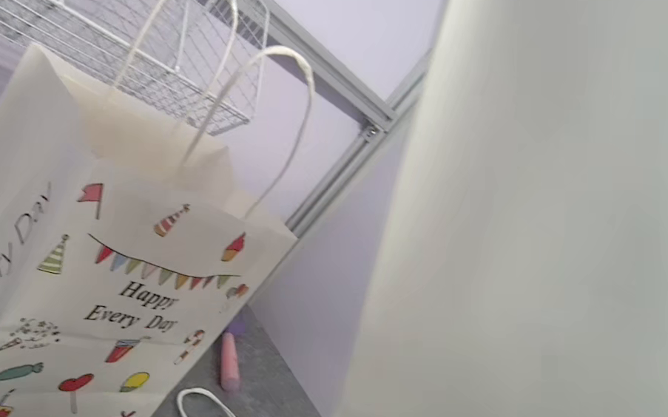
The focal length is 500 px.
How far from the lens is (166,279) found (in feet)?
1.143

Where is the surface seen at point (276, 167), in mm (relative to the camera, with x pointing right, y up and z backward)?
(-100, 60, -833)

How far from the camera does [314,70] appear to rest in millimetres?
728

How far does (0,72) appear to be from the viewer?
45.2 centimetres

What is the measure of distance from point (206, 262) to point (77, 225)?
11.2cm

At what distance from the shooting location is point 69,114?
0.965ft

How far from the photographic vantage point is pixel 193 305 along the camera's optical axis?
0.387 m

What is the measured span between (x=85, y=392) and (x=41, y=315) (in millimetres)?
122

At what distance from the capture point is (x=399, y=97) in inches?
35.99

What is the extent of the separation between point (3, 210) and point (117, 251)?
0.088m

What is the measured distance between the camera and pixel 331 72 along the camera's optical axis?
762mm

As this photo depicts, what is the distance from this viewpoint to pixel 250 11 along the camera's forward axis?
60.1 centimetres

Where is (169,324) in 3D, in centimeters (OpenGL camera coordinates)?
(-13.3, -8.8, -38.0)

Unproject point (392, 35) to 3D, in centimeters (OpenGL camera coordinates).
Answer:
(7.1, 23.4, -82.4)

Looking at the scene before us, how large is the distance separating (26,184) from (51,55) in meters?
0.090

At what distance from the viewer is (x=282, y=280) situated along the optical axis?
0.948 m
